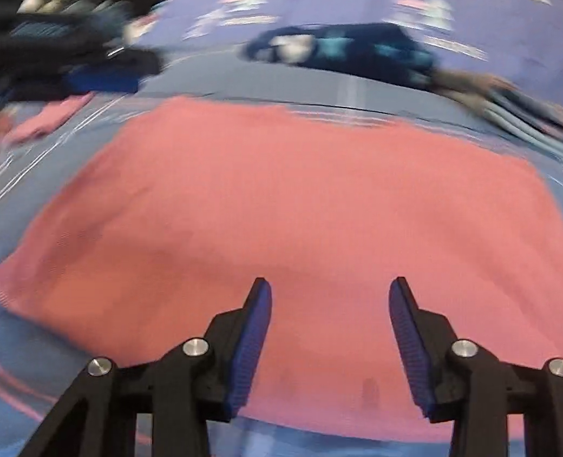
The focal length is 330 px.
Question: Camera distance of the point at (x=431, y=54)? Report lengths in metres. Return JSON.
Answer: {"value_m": 0.511}

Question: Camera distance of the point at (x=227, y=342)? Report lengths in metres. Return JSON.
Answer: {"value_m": 0.086}

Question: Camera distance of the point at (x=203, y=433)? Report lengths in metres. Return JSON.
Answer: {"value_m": 0.058}

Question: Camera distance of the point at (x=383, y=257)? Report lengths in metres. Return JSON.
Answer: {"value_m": 0.184}

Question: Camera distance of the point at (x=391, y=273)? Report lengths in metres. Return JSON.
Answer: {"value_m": 0.176}

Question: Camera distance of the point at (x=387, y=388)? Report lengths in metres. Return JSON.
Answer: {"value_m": 0.130}

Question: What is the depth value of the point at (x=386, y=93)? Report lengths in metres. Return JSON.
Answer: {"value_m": 0.394}

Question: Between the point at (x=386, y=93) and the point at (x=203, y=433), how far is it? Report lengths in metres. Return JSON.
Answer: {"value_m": 0.429}

